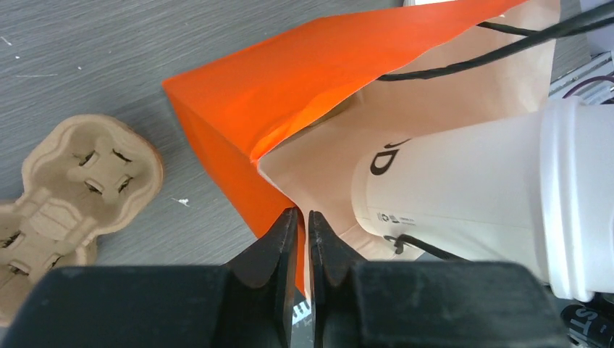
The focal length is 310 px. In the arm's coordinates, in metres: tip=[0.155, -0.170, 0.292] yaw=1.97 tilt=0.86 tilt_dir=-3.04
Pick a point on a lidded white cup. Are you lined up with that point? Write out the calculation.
Lidded white cup: pixel (463, 188)
Spot straight below the gripper: (235, 177)
Gap right in the picture: about 0.067 m
Gap up in the picture: about 0.013 m (measured parallel to the ground, though from here the point appears below the landing spot)
Picture right, in the arm's axes = (cos(yaw), sin(yaw)) = (cos(1.97), sin(1.97)) = (-0.389, 0.921)
Picture up, in the arm's axes = (-sin(yaw), cos(yaw)) = (-0.921, -0.389)
Move = gap right * picture right + gap up * picture up = 0.067 * (-0.389, 0.921) + 0.013 * (-0.921, -0.389) = (-0.038, 0.057) m
Goal = tip + move = (0.155, -0.170) + (-0.038, 0.057) = (0.117, -0.113) m
Distance to move = sqrt((-0.038)^2 + 0.057^2) = 0.069 m
Lined up (within 0.02 m)? 0.069 >= 0.02, so no
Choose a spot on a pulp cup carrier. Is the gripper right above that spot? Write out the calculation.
Pulp cup carrier: pixel (80, 181)
Spot straight below the gripper: (235, 177)
Gap right in the picture: about -0.167 m
Gap up in the picture: about 0.001 m
Picture right, in the arm's axes = (cos(yaw), sin(yaw)) = (cos(1.97), sin(1.97)) = (-0.389, 0.921)
Picture up, in the arm's axes = (-sin(yaw), cos(yaw)) = (-0.921, -0.389)
Move = gap right * picture right + gap up * picture up = -0.167 * (-0.389, 0.921) + 0.001 * (-0.921, -0.389) = (0.064, -0.154) m
Goal = tip + move = (0.155, -0.170) + (0.064, -0.154) = (0.219, -0.324) m
Distance to move = sqrt(0.064^2 + (-0.154)^2) = 0.167 m
Lined up (within 0.02 m)? 0.167 >= 0.02, so no
